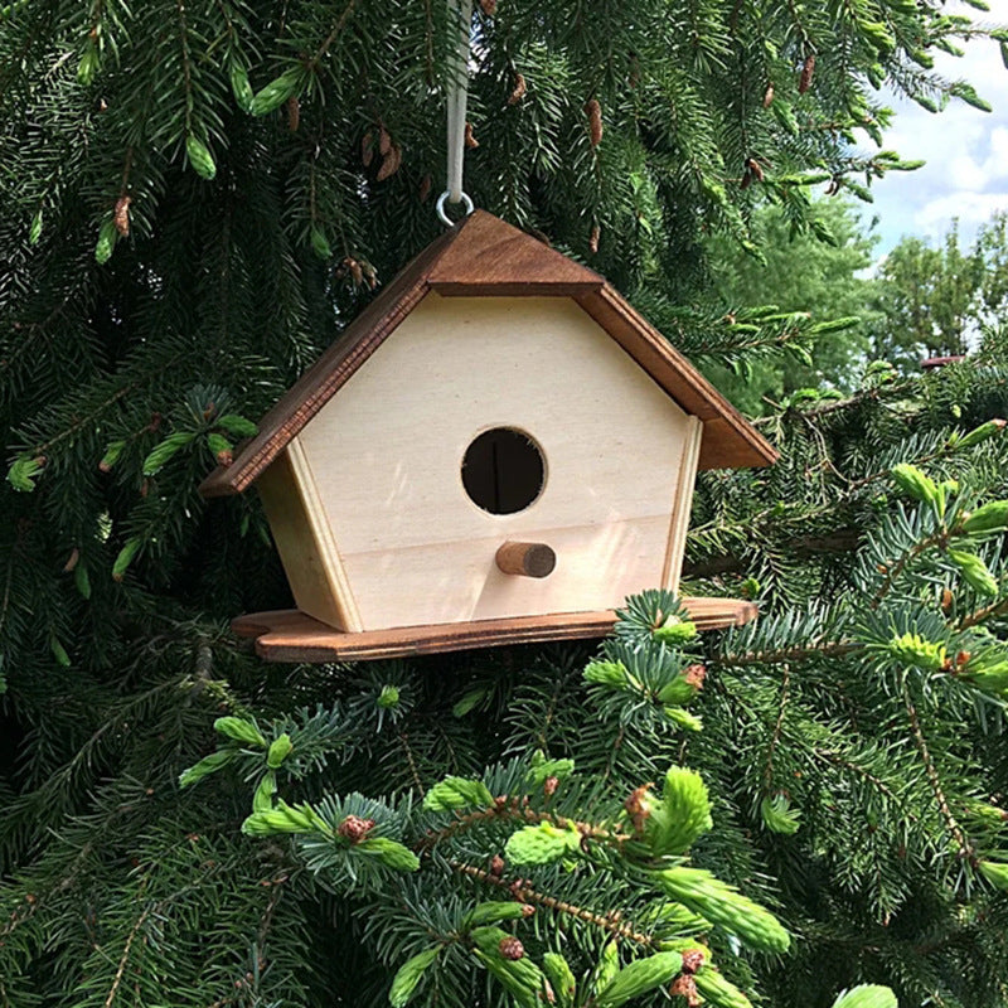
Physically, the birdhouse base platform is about 195 mm in length.
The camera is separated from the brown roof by 639 mm.
